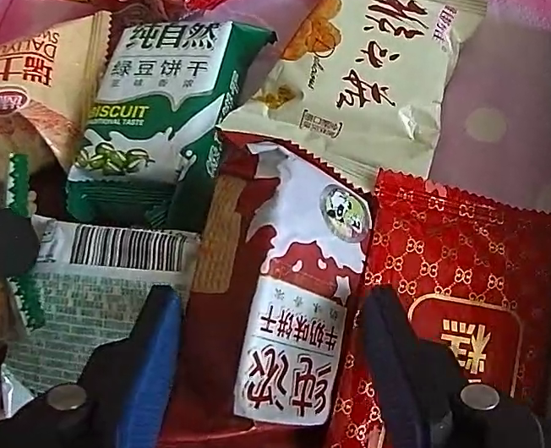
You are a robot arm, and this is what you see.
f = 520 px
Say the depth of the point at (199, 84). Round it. 16 centimeters
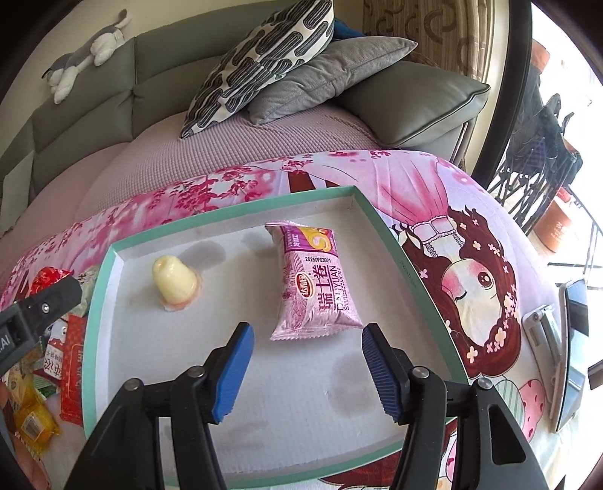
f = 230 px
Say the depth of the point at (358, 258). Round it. 21 centimeters
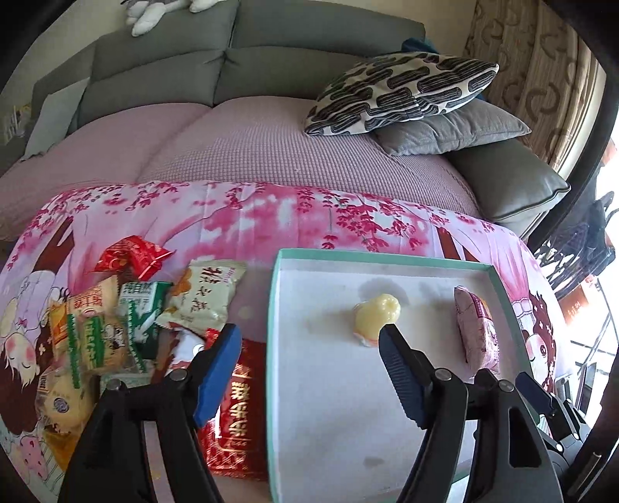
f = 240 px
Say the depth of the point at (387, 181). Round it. 38 centimeters
